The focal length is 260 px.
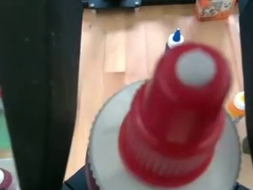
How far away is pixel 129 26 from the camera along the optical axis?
0.640m

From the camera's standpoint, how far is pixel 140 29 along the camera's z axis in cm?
63.5

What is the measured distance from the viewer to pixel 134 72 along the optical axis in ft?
1.897

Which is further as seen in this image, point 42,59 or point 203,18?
point 203,18

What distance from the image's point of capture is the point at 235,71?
0.570 metres

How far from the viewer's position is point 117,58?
23.48 inches

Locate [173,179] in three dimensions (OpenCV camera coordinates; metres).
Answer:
(0.009, 0.016, 0.048)

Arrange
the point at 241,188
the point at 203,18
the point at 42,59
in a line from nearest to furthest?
the point at 42,59, the point at 241,188, the point at 203,18

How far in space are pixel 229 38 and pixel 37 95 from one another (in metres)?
0.634

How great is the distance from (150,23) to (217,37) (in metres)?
0.157

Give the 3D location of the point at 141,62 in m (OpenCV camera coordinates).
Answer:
(0.032, -0.071, 0.590)

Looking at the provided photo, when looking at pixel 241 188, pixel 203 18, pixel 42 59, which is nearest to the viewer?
pixel 42 59

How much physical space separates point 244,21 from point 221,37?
584mm

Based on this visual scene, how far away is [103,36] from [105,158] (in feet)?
1.958

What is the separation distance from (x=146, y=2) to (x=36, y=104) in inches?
26.14

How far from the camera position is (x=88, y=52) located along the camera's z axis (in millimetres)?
608

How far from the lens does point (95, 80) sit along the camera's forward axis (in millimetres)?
572

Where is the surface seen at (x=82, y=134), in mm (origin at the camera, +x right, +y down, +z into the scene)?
(-88, 78, 513)

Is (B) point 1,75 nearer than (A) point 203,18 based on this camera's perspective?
Yes

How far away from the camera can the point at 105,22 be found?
2.127 ft

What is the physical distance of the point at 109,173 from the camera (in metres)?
0.051

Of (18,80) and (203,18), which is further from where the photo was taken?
(203,18)
